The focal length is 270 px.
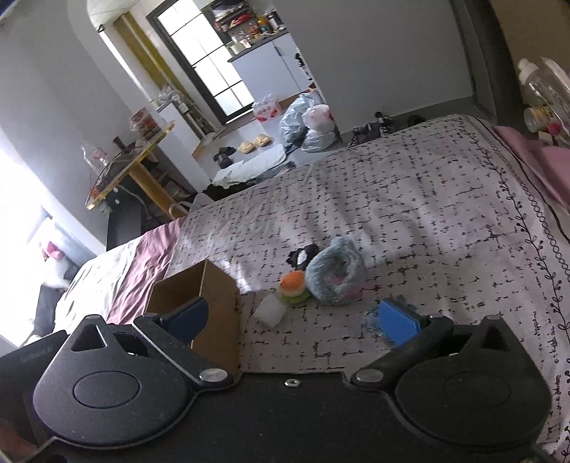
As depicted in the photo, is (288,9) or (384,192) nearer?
(384,192)

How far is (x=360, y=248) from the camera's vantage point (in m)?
0.408

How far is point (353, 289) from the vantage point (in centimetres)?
31.7

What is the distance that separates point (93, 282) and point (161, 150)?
1028 mm

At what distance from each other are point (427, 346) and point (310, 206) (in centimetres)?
47.8

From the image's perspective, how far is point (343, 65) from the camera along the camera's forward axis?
46.09 inches

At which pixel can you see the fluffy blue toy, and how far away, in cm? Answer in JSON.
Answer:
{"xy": [335, 276], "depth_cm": 32.3}

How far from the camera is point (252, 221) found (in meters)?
0.603

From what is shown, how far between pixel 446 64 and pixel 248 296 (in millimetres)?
1520

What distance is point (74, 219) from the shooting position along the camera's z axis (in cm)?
128.7

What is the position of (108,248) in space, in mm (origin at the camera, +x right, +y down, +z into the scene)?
(-1096, 81, 1305)

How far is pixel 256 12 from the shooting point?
6.647 ft

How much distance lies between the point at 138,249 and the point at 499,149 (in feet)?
3.494

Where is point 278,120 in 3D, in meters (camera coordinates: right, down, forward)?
(-0.129, -1.049, 2.264)

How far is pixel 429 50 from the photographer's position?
1020 millimetres

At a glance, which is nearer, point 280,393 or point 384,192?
point 280,393

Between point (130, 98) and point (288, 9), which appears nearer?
point (288, 9)

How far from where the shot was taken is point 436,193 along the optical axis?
0.390m
